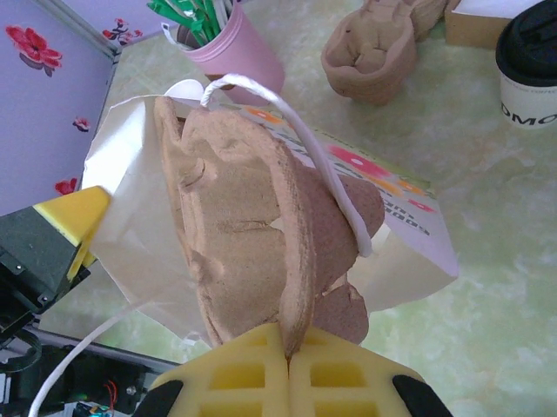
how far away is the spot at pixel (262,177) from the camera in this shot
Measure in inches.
5.3 in
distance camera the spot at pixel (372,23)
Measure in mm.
441 mm
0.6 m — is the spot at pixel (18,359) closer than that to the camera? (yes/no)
yes
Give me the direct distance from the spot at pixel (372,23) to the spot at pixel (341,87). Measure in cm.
9.0 cm
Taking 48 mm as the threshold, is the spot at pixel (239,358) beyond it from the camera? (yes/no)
yes
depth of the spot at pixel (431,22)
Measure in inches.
17.1 in
